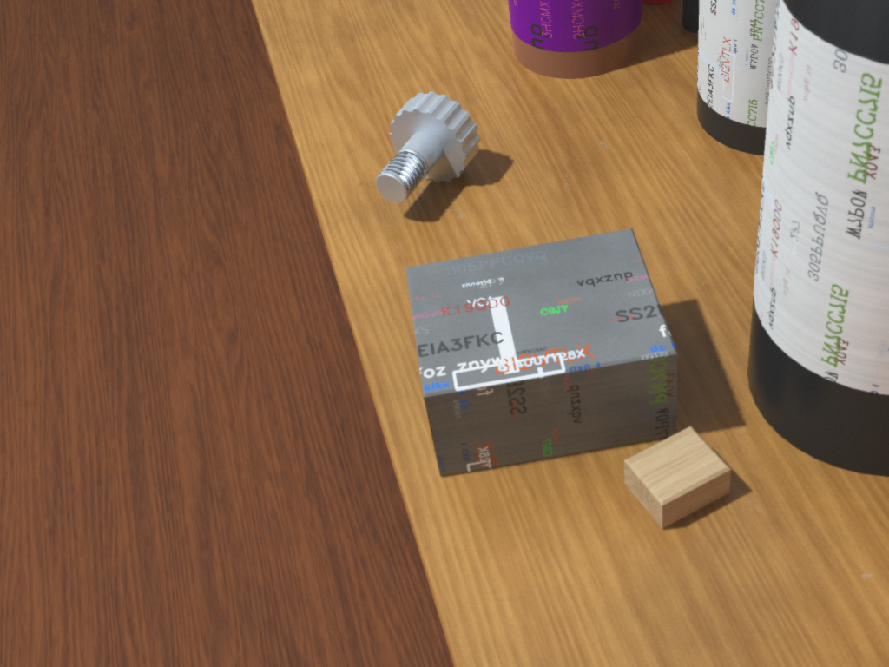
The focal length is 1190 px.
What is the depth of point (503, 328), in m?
0.40
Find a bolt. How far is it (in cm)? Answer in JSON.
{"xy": [427, 145], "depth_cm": 50.7}
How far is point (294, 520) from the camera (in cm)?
142.4
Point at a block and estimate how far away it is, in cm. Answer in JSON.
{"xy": [677, 477], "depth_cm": 38.3}
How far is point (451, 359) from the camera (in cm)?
39.2
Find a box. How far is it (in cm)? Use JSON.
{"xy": [542, 352], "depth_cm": 38.9}
